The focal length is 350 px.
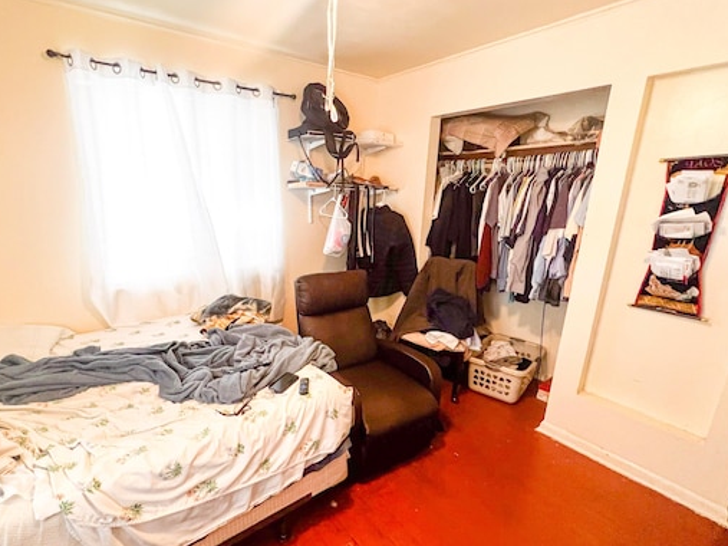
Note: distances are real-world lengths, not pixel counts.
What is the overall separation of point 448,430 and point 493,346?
88 centimetres

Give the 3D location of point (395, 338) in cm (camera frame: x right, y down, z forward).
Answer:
(23, 51, 272)

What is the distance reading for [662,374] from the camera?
78.9 inches

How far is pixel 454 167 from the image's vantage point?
123 inches

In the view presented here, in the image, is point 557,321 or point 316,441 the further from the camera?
point 557,321

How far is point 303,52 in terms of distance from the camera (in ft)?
8.34

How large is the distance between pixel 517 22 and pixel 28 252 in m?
2.98

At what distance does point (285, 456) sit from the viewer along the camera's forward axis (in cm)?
134

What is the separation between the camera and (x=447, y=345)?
2575 millimetres

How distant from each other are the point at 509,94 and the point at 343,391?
81.8 inches

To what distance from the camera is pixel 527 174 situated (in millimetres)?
2641

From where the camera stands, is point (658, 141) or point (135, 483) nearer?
point (135, 483)

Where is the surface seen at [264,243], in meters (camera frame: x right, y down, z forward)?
(-0.75, -0.21, 2.60)

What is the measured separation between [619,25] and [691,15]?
27 cm

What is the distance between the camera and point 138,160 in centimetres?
202

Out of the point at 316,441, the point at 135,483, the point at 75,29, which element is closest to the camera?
the point at 135,483

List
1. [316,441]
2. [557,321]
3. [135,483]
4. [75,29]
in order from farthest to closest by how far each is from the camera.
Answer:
1. [557,321]
2. [75,29]
3. [316,441]
4. [135,483]

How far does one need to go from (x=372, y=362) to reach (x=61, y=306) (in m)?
1.92

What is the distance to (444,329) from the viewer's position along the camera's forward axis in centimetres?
272

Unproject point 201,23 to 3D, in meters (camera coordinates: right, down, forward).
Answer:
(-0.96, -1.45, 2.09)

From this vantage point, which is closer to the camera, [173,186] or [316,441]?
[316,441]

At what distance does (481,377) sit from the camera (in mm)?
2795

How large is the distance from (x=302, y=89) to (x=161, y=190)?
4.28 ft
